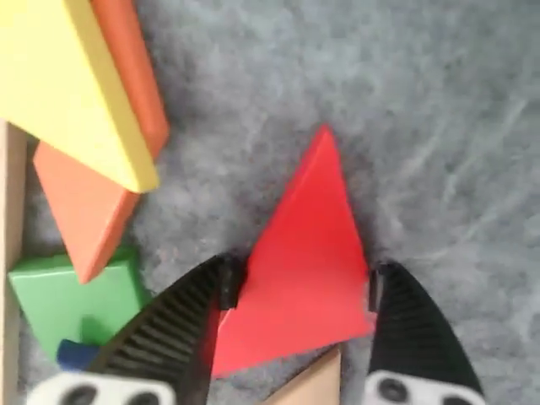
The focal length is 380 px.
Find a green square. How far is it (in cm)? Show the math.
Pixel: (62, 308)
Endpoints: (24, 313), (139, 278)
Size in pixels = sqrt((139 - 24)^2 + (313 - 278)^2) = 120 px
Physical size ≈ 3.8 cm
Distance = focal length * physical size / size in pixels = 380 * 3.8 / 120 = 12.0 cm
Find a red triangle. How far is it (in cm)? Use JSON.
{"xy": [300, 304], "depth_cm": 11.8}
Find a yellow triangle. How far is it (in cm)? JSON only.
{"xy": [62, 93], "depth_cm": 8.0}
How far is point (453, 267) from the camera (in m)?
0.12
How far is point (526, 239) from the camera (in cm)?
11.1
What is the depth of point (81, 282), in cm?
10.3
